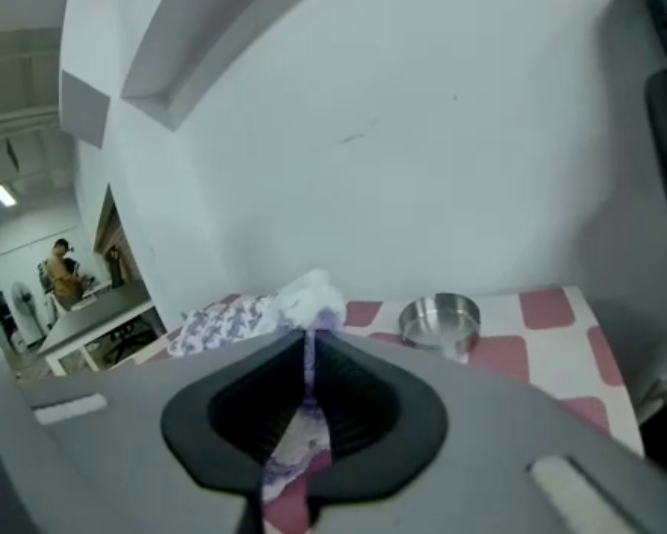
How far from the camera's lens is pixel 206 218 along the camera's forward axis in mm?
654

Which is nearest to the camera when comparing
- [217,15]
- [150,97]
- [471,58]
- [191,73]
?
[471,58]

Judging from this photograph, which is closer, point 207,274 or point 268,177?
point 268,177

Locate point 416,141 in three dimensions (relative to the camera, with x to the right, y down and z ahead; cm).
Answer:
(12.7, -17.9, 29.4)

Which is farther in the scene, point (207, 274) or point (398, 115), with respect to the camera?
point (207, 274)

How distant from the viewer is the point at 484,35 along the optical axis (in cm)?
17.4

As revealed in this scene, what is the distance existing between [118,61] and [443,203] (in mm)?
969

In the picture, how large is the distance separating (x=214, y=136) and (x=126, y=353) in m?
2.777

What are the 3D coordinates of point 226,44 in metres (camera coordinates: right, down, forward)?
(-0.240, -0.500, 0.329)

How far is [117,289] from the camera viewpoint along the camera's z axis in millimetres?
1521

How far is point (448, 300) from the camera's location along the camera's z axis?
0.306 m

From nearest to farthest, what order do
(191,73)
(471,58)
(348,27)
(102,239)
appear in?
(471,58) → (348,27) → (191,73) → (102,239)

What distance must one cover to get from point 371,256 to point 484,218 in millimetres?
201

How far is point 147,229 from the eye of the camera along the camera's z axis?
0.535 meters

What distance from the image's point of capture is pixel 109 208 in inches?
51.60

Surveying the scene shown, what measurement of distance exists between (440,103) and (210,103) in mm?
536

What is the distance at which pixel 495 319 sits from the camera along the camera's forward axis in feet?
0.892

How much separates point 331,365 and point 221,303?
2.037 feet

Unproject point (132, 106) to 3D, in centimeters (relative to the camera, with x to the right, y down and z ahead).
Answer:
(-63.6, -47.9, 43.8)

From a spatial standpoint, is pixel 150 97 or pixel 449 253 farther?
pixel 150 97

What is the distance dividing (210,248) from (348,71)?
2.175ft

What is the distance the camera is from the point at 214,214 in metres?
0.621

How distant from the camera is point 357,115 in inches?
12.23
